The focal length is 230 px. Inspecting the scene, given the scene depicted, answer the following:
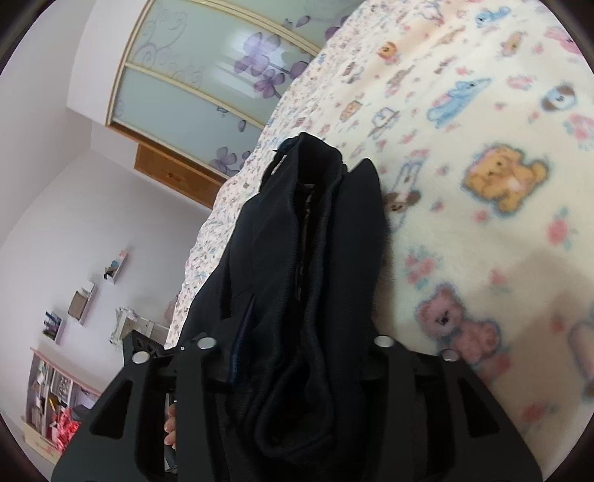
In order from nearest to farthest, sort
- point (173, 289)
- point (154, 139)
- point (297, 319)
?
point (297, 319), point (154, 139), point (173, 289)

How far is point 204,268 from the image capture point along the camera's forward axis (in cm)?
71.3

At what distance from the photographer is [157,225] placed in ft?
8.85

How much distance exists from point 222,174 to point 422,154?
2.48 meters

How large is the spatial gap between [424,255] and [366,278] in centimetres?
2.7

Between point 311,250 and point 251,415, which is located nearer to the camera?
point 251,415

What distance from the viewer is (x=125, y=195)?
253.9 cm

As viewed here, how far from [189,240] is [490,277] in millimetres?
3240

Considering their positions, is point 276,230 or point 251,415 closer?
point 251,415

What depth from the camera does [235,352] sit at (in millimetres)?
76

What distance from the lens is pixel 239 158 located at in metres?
2.18

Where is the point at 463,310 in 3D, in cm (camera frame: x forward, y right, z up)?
(6.1, 5.7, -2.4)

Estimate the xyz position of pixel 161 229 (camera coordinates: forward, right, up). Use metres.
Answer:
(2.702, -1.829, 0.163)

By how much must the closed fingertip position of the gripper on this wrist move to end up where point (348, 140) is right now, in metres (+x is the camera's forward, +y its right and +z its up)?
(0.061, 0.045, 0.128)

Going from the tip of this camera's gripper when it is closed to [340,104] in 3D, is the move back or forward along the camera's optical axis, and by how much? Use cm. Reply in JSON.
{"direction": "forward", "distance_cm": 11.3}

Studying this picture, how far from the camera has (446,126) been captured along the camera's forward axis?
96 millimetres

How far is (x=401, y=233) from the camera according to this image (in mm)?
102

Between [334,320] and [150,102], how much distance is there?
258.3 cm

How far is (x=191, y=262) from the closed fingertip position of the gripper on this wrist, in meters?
0.95

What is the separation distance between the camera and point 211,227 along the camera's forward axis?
37.39 inches

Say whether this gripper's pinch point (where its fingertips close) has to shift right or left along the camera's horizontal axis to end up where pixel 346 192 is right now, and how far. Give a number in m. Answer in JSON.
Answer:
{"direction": "right", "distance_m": 0.024}

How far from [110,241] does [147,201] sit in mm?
865

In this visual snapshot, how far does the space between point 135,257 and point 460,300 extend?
9.815 feet

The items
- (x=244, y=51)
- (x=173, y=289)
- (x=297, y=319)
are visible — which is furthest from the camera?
(x=173, y=289)

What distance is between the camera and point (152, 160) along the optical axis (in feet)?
8.80

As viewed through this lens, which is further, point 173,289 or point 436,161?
point 173,289

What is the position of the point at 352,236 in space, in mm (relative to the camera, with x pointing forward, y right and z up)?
(102, 25, 2)
